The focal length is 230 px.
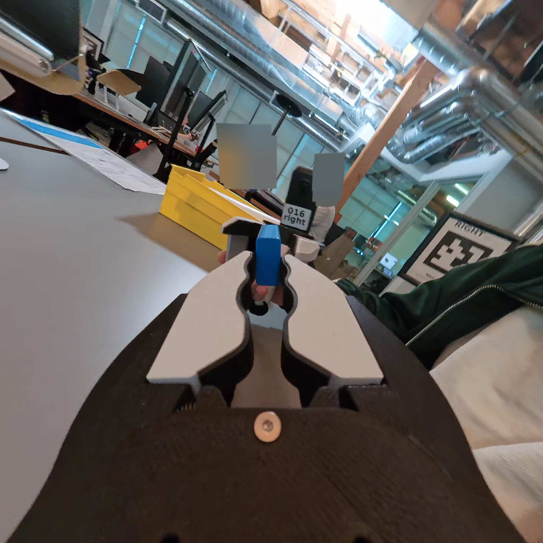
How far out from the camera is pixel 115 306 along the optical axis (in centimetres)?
21.3

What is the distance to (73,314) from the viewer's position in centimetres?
18.2

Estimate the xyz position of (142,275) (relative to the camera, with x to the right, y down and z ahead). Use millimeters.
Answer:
(-155, 5, 275)

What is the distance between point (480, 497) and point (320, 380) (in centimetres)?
3.6

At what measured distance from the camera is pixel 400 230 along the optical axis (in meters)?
3.831

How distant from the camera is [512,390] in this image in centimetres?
24.3

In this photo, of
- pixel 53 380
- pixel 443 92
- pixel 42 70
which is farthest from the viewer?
pixel 443 92

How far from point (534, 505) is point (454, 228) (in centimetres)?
90.6

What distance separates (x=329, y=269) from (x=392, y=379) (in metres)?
4.767

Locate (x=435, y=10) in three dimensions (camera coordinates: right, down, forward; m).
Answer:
(1.639, -2.616, 2.282)

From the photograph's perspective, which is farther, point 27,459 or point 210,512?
point 27,459

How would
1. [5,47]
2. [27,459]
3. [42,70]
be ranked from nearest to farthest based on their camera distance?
[27,459], [5,47], [42,70]

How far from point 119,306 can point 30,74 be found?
0.928ft

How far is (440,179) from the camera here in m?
3.457

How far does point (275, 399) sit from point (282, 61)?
547.1cm

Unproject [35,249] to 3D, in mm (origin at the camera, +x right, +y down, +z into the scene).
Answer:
(-224, -21, 216)

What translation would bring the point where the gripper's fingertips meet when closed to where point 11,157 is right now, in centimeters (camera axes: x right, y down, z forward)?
(-38.1, -15.9, 19.2)

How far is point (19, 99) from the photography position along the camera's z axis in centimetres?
170.2

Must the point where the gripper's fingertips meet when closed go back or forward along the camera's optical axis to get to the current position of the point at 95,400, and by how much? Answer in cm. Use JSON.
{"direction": "back", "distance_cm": 8.5}

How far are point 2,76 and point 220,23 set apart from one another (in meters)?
4.284

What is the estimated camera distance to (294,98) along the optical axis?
193.96 inches

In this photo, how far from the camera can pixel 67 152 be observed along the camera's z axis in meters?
0.477

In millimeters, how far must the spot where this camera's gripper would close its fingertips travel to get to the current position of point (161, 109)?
1288

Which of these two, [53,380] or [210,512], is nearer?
[210,512]

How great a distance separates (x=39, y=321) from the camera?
0.163 meters

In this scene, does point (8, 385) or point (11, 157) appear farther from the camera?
point (11, 157)

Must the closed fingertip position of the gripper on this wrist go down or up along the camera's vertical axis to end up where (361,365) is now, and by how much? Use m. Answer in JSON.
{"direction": "down", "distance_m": 0.037}
